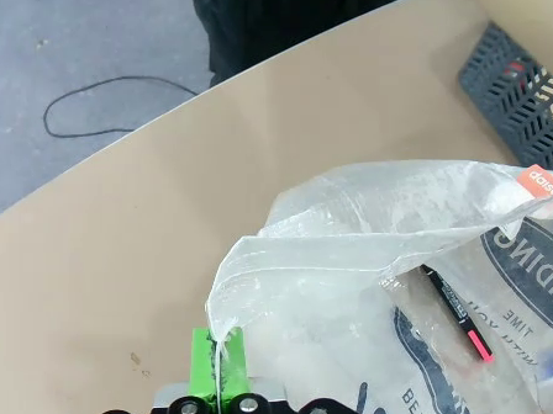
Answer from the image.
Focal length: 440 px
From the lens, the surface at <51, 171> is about 1285 mm away.
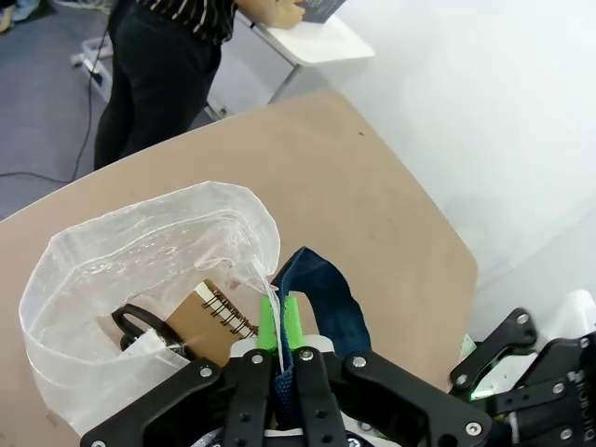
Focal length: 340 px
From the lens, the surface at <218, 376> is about 97 mm away.
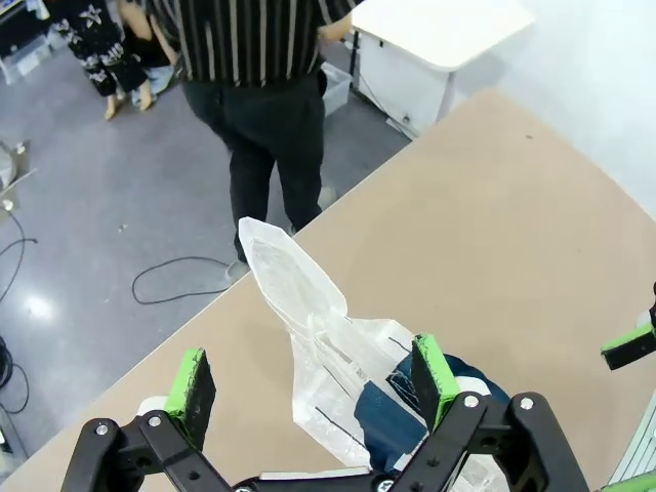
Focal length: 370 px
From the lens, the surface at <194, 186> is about 1659 mm away.
